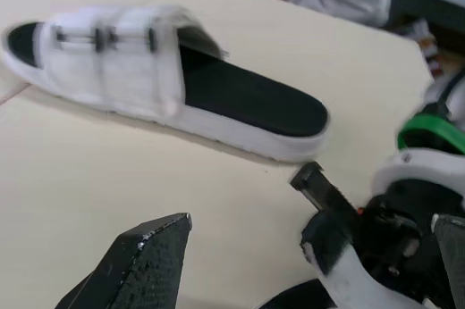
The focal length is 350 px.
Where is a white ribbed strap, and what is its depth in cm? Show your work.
Position in the image: (106, 57)
Opposite edges: (127, 7), (128, 113)
Size in the image = sqrt((128 - 127)^2 + (113 - 7)^2) = 106 px
True size: about 7.2 cm
Depth = focal length * true size / size in the image = 350 * 7.2 / 106 = 23.8 cm
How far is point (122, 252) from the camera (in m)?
0.070
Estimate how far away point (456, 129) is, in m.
0.147
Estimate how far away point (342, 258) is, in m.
0.132
